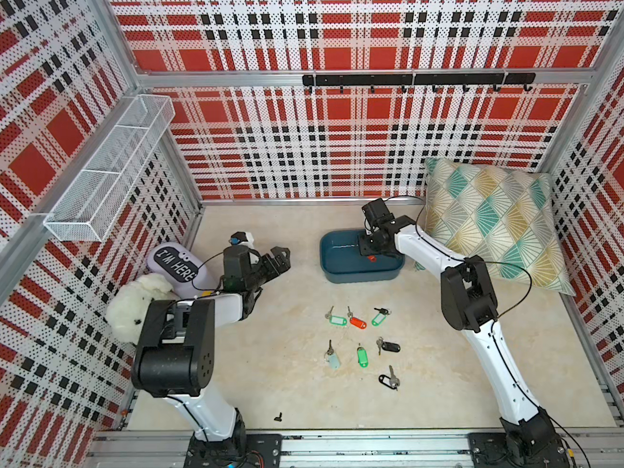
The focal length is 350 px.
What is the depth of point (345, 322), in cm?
94.9
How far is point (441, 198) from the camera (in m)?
1.049
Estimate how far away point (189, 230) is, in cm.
122.9
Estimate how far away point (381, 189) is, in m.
1.281
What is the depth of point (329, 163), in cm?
118.6
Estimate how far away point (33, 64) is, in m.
0.635
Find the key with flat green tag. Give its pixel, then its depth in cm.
(339, 321), 95.2 cm
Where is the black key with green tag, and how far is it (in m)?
(379, 318), 0.957 m
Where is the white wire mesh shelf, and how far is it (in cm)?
(89, 207), 70.1 cm
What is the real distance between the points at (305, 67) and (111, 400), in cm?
94.6
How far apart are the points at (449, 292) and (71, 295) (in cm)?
75.9
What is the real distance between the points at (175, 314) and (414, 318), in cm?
62.0
